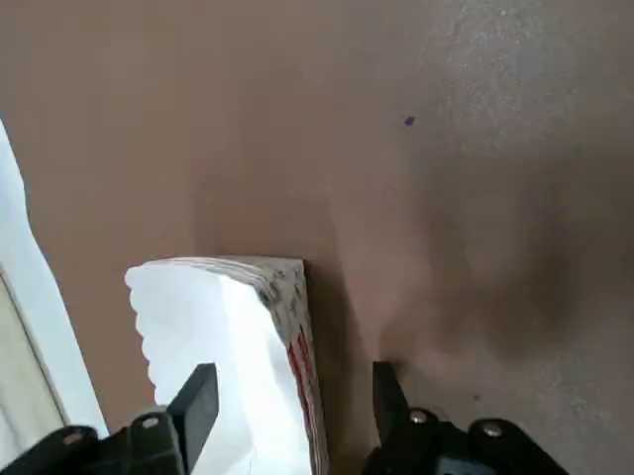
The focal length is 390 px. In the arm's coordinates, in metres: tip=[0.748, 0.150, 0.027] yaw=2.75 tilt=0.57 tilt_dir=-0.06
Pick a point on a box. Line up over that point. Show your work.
Box: at (239, 355)
Spot straight below the gripper: (297, 373)
Offset right in the picture ≈ -0.022 m
Offset up in the picture ≈ 0.007 m
Picture right, in the arm's axes = (cos(yaw), sin(yaw)) = (cos(2.75), sin(2.75)) = (-0.924, 0.382)
Picture up, in the arm's axes = (-sin(yaw), cos(yaw)) = (-0.382, -0.924)
Move = offset right × picture right + offset up × picture up = -0.022 × (-0.924, 0.382) + 0.007 × (-0.382, -0.924) = (0.018, -0.015) m
Target = tip + move = (0.748, 0.150) + (0.018, -0.015) = (0.766, 0.135) m
Length of the move = √(0.018² + (-0.015)²) = 0.023 m
Lined up already (within 0.02 m)? 0.023 ≥ 0.02, so no
